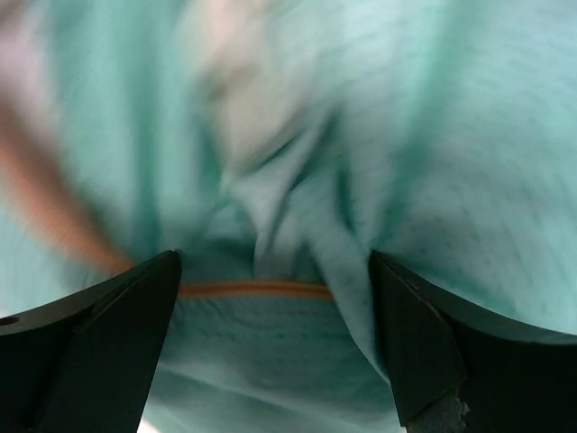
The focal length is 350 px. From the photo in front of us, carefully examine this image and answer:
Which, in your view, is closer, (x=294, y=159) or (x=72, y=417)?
(x=72, y=417)

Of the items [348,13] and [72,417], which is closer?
[72,417]

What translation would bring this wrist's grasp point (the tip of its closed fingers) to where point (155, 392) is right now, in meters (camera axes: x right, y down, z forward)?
(-0.051, 0.056, 0.000)

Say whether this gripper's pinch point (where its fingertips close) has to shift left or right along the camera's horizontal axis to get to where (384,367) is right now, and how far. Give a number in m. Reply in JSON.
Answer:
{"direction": "right", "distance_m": 0.042}

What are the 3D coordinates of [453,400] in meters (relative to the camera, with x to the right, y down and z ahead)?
(0.036, 0.039, 0.076)

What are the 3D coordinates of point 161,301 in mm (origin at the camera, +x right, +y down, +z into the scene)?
(-47, 29, 129)

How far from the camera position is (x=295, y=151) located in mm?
123

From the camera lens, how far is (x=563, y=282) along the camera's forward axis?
12.5cm

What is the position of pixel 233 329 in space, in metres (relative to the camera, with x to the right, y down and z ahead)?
(-0.022, 0.043, 0.140)

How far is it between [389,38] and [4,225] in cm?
15.9

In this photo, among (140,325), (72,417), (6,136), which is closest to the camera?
(72,417)

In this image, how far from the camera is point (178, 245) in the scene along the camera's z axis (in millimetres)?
140

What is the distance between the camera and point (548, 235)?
0.124 m

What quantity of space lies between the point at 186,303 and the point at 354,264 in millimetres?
69

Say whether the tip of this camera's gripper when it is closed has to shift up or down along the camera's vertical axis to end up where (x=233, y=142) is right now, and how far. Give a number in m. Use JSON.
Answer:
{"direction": "up", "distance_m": 0.045}

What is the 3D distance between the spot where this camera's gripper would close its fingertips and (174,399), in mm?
73

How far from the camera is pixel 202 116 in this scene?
129mm

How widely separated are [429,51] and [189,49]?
0.271 ft

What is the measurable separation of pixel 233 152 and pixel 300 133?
25 mm

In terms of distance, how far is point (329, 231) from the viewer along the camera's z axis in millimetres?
129

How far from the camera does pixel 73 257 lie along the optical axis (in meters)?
0.141

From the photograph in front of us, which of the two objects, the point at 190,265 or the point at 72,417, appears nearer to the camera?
the point at 72,417

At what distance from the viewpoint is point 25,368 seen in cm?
6.4

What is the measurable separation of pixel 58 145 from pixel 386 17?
130mm

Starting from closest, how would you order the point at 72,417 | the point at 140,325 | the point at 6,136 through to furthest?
the point at 72,417, the point at 140,325, the point at 6,136

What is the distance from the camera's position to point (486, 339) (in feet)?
0.212

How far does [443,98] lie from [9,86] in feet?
0.520
